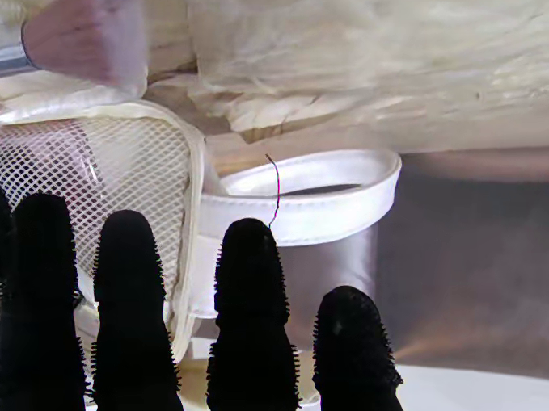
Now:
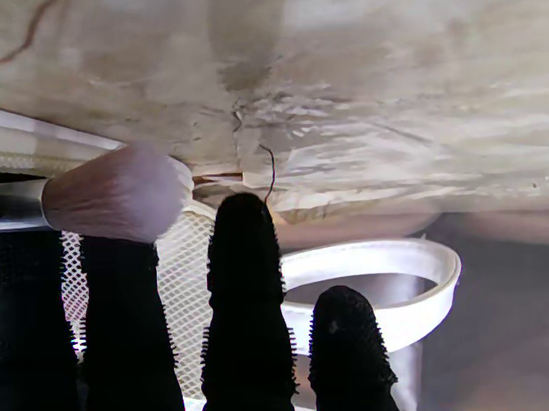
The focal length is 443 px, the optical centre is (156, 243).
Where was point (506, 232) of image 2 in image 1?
[456, 172]
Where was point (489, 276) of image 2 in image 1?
[439, 214]
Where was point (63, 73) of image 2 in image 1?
out of view
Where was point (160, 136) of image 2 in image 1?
out of view
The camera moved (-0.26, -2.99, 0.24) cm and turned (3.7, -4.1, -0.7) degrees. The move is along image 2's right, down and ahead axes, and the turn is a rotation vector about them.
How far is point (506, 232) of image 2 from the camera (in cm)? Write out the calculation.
Match in image 1: (456, 172)
Lens distortion: small
Without the rotation = (456, 172) rotated by (-3.7, 4.1, 0.7) degrees = (503, 202)
Shift in y = 202 - 232 = -30 px
Pixels from centre = 202 - 243 = -41 px
Depth = (focal length * move down - pixels from centre * move ahead) / shift = (443 * (-2.99) - (-41) * 0.24) / (-30) = (-1324.57 - (-9.84)) / (-30) = -1314.73 / (-30) = 43.8 cm
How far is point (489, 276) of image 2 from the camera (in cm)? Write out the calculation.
Match in image 1: (439, 214)
Lens distortion: small
Without the rotation = (439, 214) rotated by (-3.7, 4.1, 0.7) degrees = (485, 246)
Shift in y = 246 - 276 = -30 px
Pixels from centre = 246 - 243 = 3 px
Depth = (focal length * move down - pixels from centre * move ahead) / shift = (443 * (-2.99) - 3 * 0.24) / (-30) = (-1324.57 - 0.72) / (-30) = -1325.29 / (-30) = 44.2 cm
